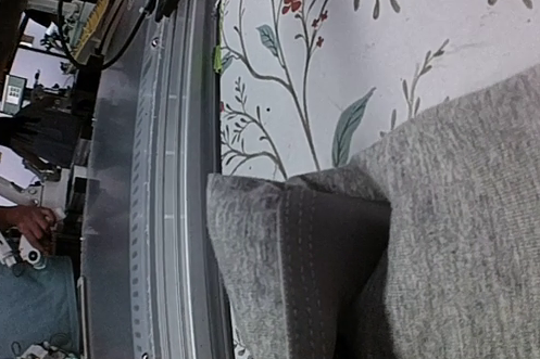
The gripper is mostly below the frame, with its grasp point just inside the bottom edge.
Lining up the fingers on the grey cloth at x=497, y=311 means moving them 33 mm to the right and 40 mm up.
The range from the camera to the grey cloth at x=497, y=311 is 55 mm.
